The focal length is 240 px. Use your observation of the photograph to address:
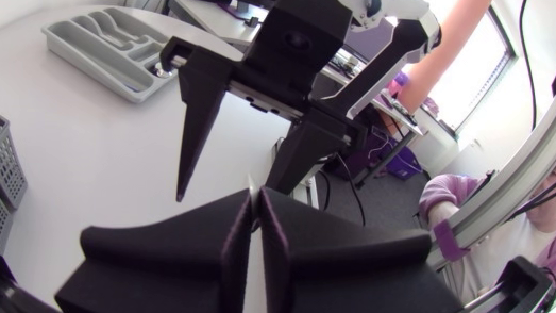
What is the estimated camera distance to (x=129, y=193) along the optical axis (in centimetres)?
29.7

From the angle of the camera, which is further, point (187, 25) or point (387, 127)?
point (387, 127)

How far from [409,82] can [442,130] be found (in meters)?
1.497

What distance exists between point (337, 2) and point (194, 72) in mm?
94

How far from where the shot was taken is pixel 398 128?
1.813 meters

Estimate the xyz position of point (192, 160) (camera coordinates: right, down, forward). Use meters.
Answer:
(-0.052, 0.003, 0.141)

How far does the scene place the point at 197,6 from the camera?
3.370 ft

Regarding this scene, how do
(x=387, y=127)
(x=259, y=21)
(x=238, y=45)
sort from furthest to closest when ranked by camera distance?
(x=387, y=127), (x=259, y=21), (x=238, y=45)

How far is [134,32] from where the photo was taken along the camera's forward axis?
0.549 m

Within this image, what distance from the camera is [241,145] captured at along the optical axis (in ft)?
1.646

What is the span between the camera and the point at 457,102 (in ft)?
8.703

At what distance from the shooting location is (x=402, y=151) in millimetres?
2601

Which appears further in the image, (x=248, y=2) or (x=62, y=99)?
(x=248, y=2)

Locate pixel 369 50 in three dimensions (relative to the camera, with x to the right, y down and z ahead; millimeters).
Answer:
(759, -831, 1717)

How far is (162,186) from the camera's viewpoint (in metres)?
0.337

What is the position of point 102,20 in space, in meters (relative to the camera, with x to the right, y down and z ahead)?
(-0.494, -0.376, 0.467)

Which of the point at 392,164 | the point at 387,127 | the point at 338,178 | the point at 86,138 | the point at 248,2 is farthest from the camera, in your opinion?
the point at 392,164

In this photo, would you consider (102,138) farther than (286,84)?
Yes

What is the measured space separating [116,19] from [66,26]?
19.6 centimetres

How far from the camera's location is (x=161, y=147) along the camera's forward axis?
383mm

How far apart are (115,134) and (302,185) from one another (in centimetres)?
35.4

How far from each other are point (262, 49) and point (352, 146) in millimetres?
96

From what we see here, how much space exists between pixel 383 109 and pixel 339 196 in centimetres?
74.8
